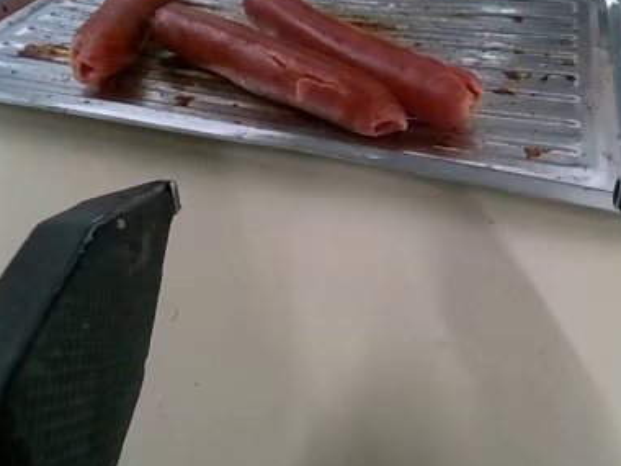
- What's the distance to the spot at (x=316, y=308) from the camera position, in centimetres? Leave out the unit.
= 13.9
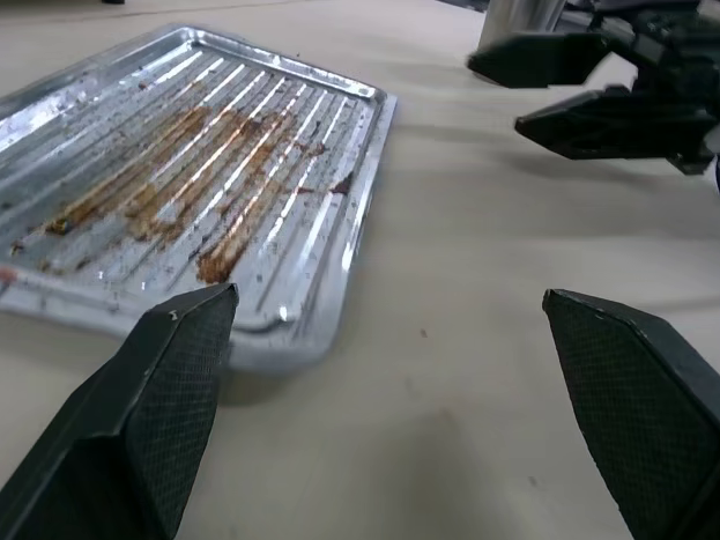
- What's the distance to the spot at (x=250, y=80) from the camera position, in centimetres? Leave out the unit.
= 26.9
